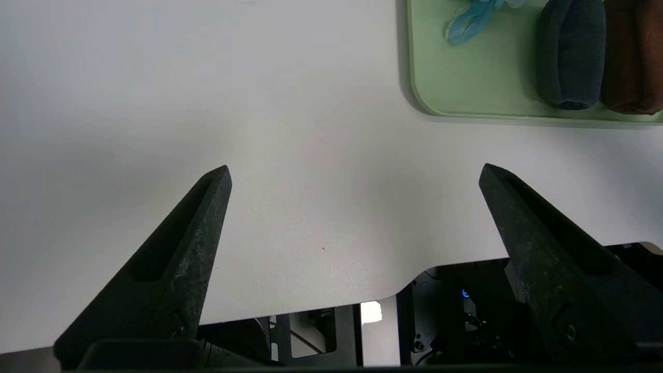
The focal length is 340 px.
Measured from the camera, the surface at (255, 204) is 27.5 centimeters away.
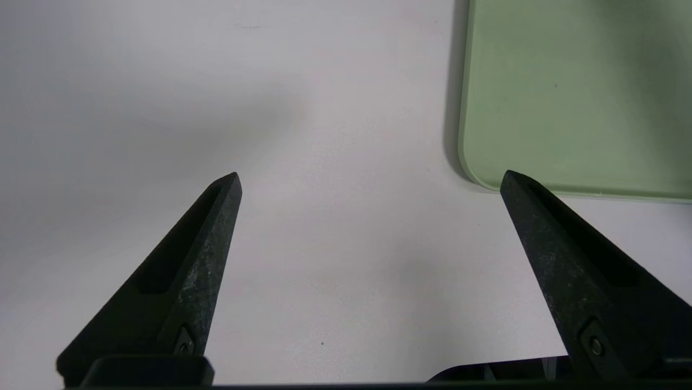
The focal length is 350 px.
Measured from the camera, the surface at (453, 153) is 26.0 centimeters away.
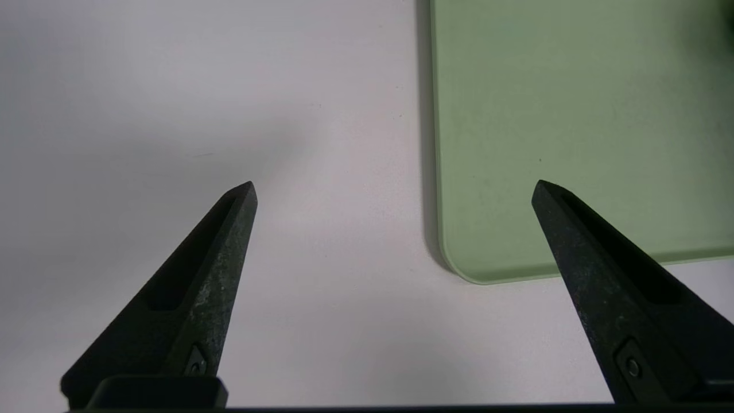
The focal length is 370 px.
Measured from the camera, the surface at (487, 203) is 26.6 centimeters away.
